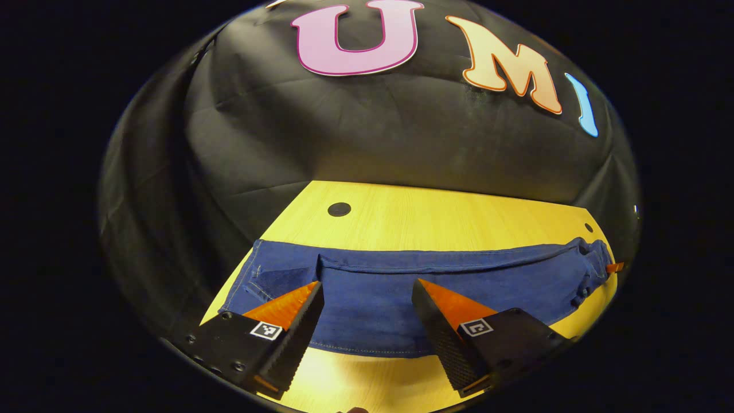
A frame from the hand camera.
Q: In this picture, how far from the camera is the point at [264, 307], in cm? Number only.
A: 9.2
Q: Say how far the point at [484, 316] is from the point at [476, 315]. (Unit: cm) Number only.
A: 0.6
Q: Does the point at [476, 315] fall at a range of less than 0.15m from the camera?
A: yes
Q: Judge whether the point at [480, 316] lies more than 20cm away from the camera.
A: no
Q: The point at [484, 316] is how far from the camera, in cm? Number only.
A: 7.4
